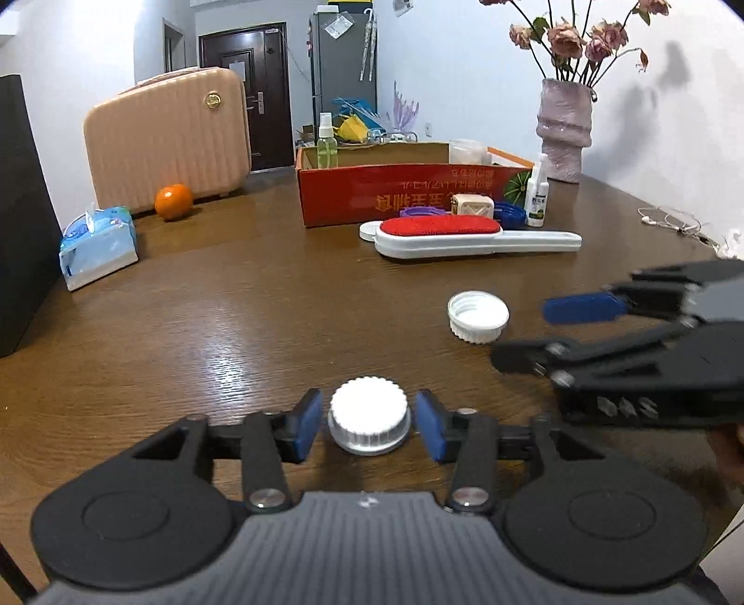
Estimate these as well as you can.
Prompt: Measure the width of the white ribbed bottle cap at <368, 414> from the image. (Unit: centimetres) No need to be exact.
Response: It measures about 4 centimetres.

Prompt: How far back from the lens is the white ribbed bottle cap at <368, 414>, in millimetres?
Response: It's roughly 152 millimetres from the lens.

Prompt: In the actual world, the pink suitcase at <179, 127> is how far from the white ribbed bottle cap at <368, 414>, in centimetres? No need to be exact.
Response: About 56 centimetres, straight-line.

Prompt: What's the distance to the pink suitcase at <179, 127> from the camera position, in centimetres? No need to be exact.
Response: It's about 45 centimetres away.

